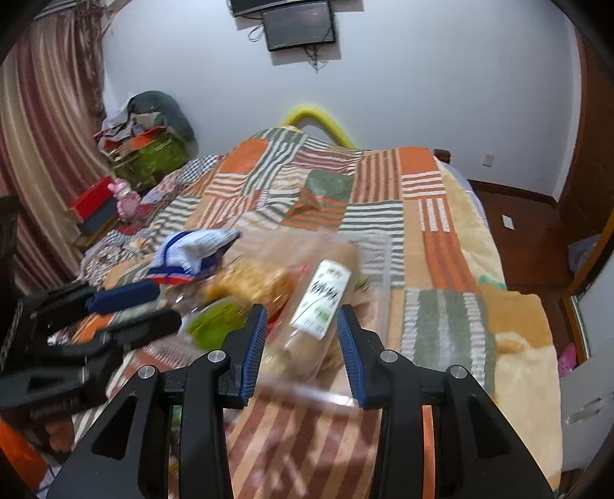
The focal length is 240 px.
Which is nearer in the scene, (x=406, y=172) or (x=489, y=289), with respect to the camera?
(x=489, y=289)

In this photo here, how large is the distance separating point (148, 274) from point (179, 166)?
1.635 m

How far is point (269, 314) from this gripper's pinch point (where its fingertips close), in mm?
61

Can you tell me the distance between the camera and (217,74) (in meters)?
1.148

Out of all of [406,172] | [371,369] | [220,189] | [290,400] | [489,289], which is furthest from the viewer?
[220,189]

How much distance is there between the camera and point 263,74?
1.134 m

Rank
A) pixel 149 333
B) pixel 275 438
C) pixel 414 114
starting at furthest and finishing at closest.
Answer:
pixel 414 114 → pixel 275 438 → pixel 149 333

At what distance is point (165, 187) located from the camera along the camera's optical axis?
3.343 feet

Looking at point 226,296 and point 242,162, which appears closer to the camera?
point 226,296

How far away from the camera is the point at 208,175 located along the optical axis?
2.190 feet

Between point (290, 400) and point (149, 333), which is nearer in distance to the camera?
point (149, 333)

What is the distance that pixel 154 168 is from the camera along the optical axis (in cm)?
130.1

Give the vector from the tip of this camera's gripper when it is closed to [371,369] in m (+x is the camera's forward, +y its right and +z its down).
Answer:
(-0.057, 0.023, 0.002)

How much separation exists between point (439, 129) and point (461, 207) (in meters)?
1.158

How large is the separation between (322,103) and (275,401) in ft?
4.870

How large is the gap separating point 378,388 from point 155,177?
142.0 centimetres

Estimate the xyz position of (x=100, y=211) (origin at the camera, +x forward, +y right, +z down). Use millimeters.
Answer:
(815, -943, -207)

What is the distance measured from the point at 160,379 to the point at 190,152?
1.951 metres

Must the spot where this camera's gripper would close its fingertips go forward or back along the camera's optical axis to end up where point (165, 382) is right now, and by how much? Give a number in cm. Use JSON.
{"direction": "back", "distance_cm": 6.7}

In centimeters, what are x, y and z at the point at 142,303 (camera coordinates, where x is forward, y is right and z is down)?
(14.1, -11.3, 3.5)

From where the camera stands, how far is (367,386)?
0.216 ft

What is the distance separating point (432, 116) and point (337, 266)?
1.474 m

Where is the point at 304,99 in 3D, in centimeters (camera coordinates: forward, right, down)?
(122.4, 2.8, -94.3)

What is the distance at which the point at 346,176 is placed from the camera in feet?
1.804

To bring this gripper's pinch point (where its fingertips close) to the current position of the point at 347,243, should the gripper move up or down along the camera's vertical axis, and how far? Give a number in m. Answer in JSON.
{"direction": "up", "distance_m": 0.046}

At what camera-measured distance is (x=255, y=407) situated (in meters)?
0.179

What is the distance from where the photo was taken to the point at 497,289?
219 millimetres
